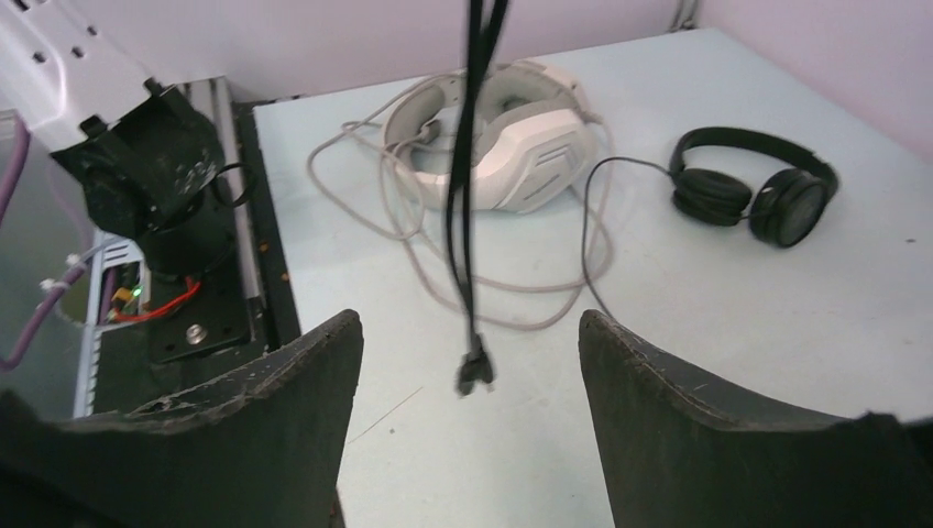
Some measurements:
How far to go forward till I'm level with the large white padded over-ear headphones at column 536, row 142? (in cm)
24.6 cm ahead.
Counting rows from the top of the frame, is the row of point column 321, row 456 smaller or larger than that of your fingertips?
The row number is larger for point column 321, row 456.
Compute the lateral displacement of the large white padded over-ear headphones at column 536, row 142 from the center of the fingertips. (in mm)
Just about 55 mm to the right.
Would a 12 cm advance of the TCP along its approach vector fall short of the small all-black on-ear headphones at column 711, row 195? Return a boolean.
True
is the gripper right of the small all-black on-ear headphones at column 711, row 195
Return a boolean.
False
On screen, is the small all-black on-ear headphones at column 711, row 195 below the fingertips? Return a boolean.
False.
